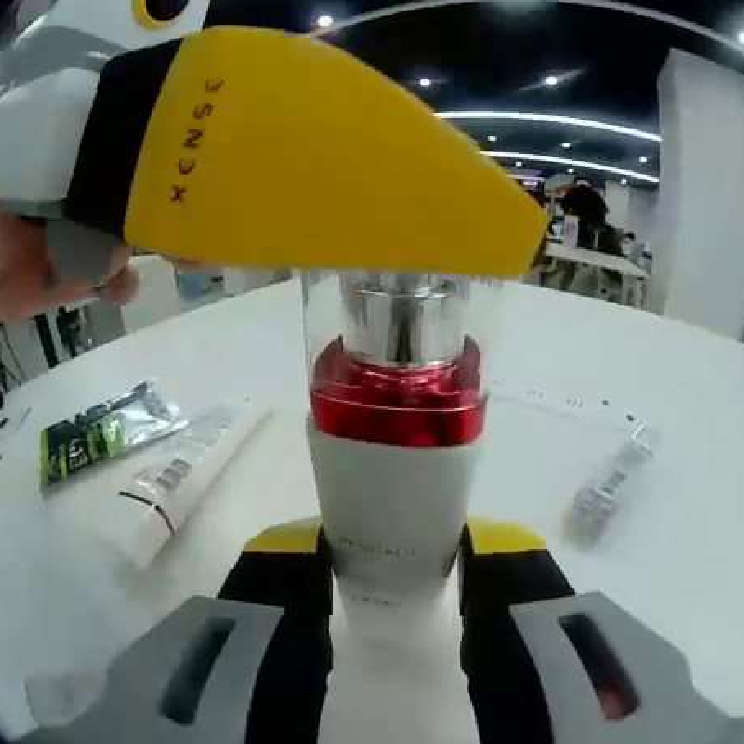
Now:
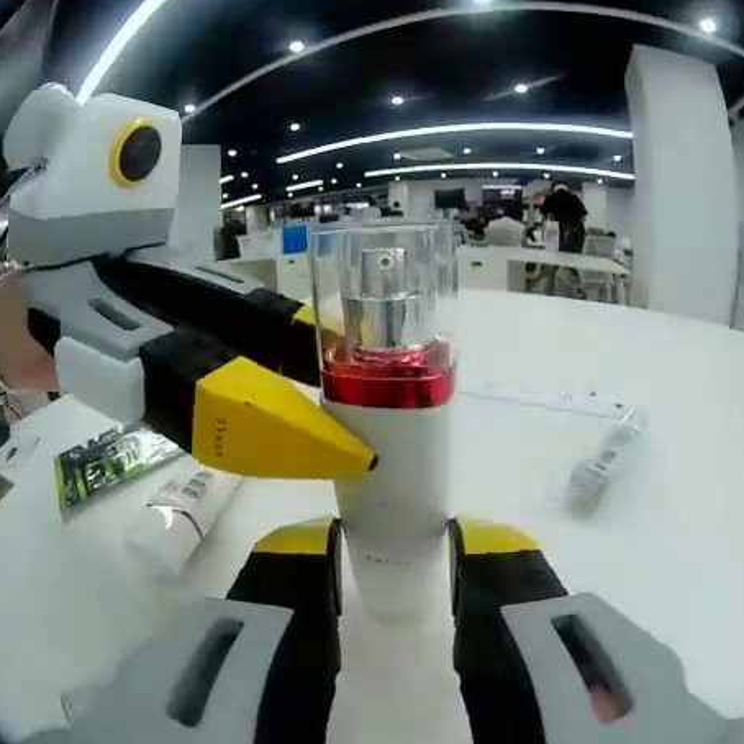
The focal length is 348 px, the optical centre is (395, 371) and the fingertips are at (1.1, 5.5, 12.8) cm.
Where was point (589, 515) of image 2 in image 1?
[593, 540]
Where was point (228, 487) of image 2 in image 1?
[206, 478]
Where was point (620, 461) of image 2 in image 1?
[628, 482]
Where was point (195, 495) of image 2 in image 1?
[169, 487]
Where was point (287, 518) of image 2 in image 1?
[276, 518]
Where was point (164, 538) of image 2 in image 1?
[134, 532]
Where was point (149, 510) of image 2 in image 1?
[122, 499]
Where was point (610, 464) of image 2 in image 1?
[617, 487]
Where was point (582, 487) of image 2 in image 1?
[586, 511]
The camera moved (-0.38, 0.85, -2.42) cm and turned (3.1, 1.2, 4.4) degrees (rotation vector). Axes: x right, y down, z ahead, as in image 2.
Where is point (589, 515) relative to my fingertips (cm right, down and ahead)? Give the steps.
Same point in image 1: (593, 540)
Lens distortion: too large to triangulate
Depth by eye ≈ 19.1 cm
Right of the camera ≈ 12.9 cm
Down from the camera ≈ 9.6 cm
Offset = (right, down, depth) − fingertips = (12.9, 9.6, 19.1) − (1.1, 5.5, 12.8) = (11.8, 4.1, 6.3) cm
Would the fingertips close on that exact spot? no
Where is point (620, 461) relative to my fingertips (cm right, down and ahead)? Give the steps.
Same point in image 1: (628, 482)
Lens distortion: too large to triangulate
Depth by eye ≈ 19.5 cm
Right of the camera ≈ 15.3 cm
Down from the camera ≈ 6.1 cm
Offset = (right, down, depth) − fingertips = (15.3, 6.1, 19.5) − (1.1, 5.5, 12.8) = (14.2, 0.6, 6.7) cm
Would the fingertips close on that exact spot? no
